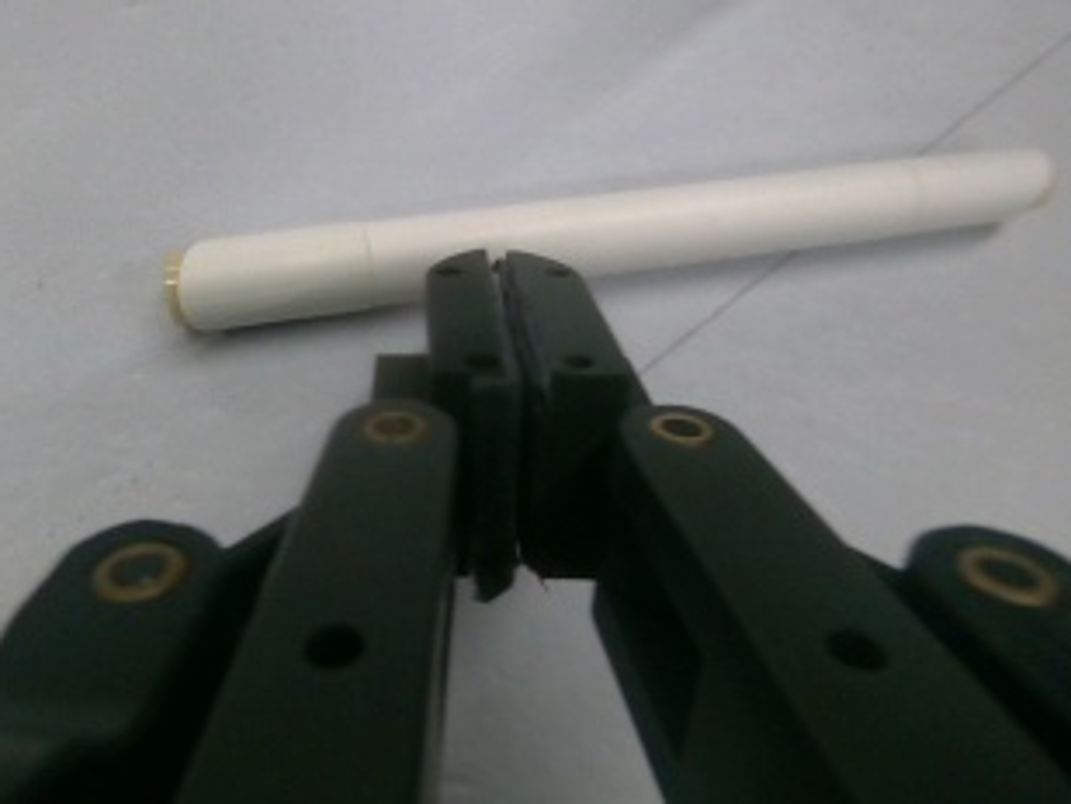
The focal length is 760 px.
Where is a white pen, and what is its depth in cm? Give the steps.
Location: (611, 233)
Edge pixels: (604, 197), (614, 272)
Apparent span = sqrt((614 - 604)^2 + (272 - 197)^2) = 76 px
Physical span ≈ 1.2 cm
Distance from the camera = focal length * physical span / apparent span = 760 * 1.2 / 76 = 12.0 cm
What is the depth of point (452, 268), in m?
0.100
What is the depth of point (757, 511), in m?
0.066
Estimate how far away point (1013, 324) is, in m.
0.134
